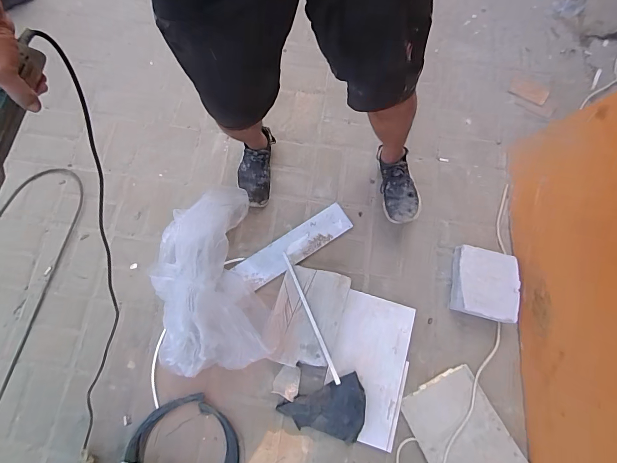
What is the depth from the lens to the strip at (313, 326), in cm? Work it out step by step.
Edge pixels: (284, 253), (338, 385)
True size across the line of sight ≈ 41.9 cm
Apparent size = √((338 − 284)² + (385 − 253)²) = 143 px
Focal length ≈ 340 px
Distance from the camera = focal length × true size / apparent size = 340 × 41.9 / 143 = 99.6 cm
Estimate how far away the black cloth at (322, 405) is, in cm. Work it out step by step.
Edge pixels: (276, 408), (365, 408)
True size across the line of sight ≈ 25.2 cm
Apparent size = 365 − 276 = 89 px
Distance from the camera = focal length × true size / apparent size = 340 × 25.2 / 89 = 96.3 cm
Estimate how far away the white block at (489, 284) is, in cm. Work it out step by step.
Edge pixels: (484, 248), (484, 318)
True size across the line of sight ≈ 21.5 cm
Apparent size = 318 − 248 = 70 px
Distance from the camera = focal length × true size / apparent size = 340 × 21.5 / 70 = 104.4 cm
